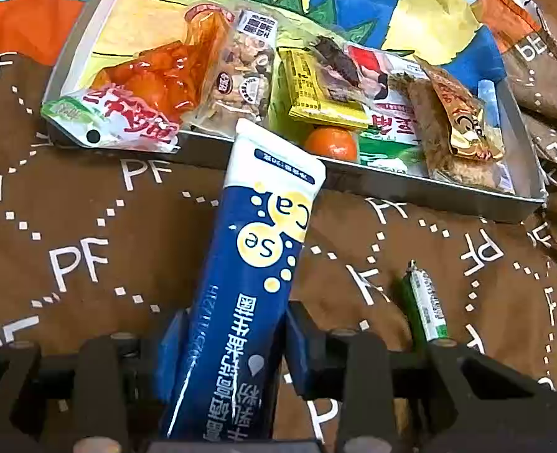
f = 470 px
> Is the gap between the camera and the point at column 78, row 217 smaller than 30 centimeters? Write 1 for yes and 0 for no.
1
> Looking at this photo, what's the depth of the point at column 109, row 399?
7.2 centimeters
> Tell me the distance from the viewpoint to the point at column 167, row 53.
25.9 centimeters
